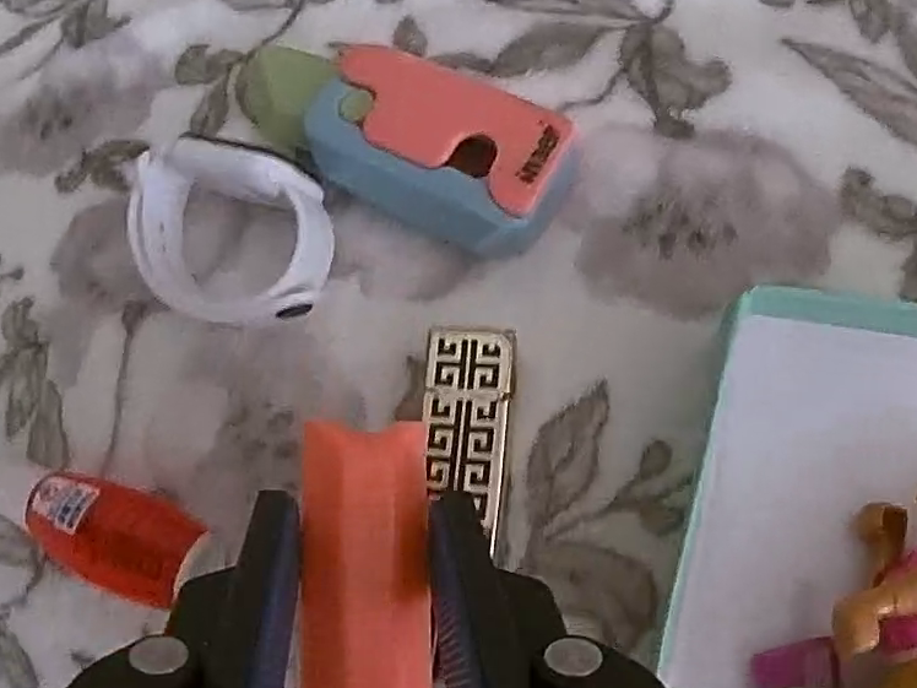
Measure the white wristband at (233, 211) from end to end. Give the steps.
Real span ≈ 4.5 cm
Opposite edges: (215, 323), (244, 148)
Span in pixels = sqrt((244 - 215)^2 + (323 - 148)^2) = 177 px
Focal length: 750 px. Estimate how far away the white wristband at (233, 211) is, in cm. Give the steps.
Depth = focal length * real span / span in pixels = 750 * 4.5 / 177 = 19.1 cm
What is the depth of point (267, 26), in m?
0.239
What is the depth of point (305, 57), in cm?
21.4
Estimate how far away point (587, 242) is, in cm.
18.6
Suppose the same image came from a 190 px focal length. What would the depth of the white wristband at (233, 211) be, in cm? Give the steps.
Depth = focal length * real span / span in pixels = 190 * 4.5 / 177 = 4.8 cm
